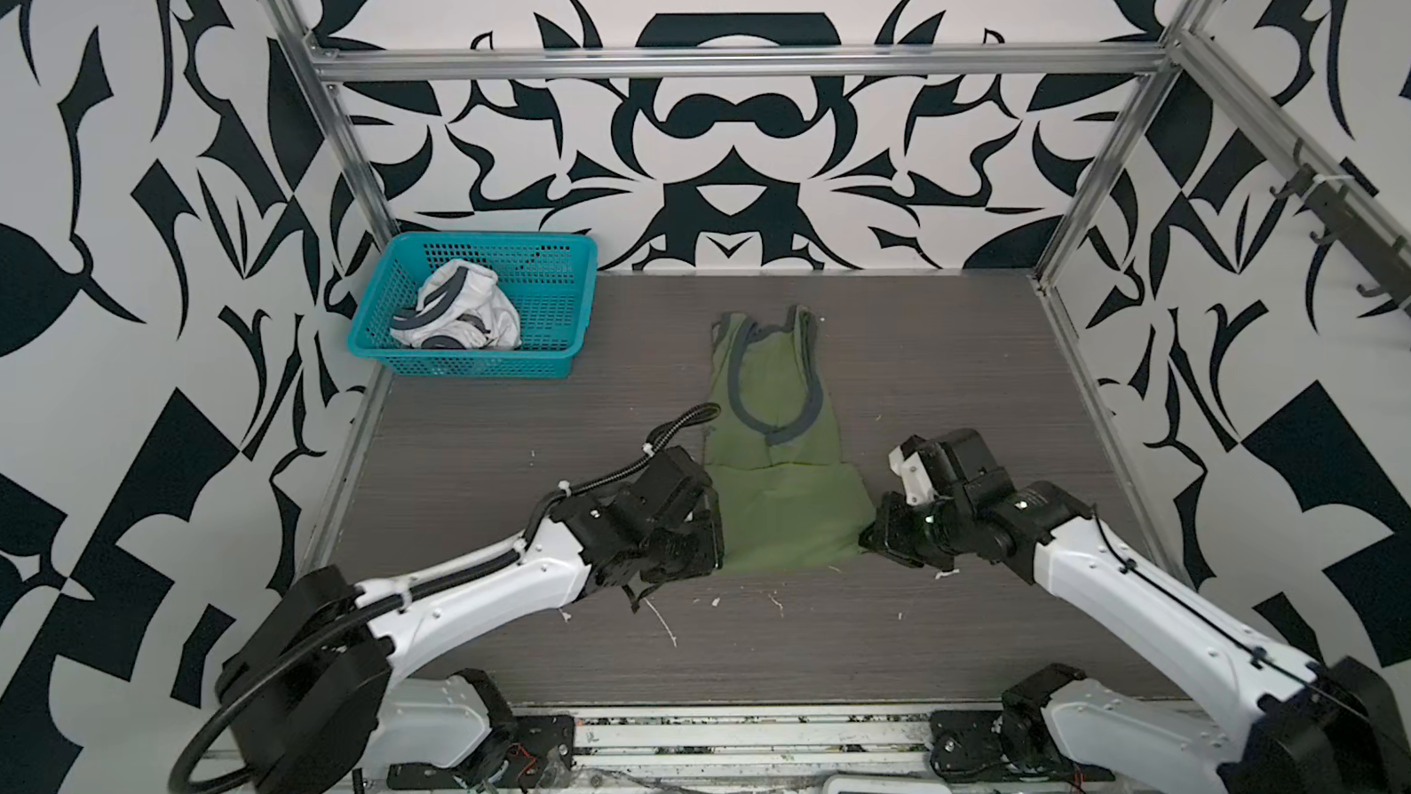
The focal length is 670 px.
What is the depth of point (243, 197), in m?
0.842
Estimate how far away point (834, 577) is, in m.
0.890
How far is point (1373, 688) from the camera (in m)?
0.417
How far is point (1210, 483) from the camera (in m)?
0.891
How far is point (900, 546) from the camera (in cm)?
72.9
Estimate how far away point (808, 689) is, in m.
0.800
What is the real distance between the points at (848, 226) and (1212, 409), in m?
0.602
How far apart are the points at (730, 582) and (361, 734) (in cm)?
50.5
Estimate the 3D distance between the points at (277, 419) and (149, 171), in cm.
35.1
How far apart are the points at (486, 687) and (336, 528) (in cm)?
41.7
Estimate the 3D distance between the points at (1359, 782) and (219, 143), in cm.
114.7
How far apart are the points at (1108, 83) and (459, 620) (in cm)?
111.2
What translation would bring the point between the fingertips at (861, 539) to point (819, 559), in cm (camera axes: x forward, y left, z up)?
-0.7, 5.4, -2.3
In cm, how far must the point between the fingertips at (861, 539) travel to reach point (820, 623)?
12.3
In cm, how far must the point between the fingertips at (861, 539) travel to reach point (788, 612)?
13.6
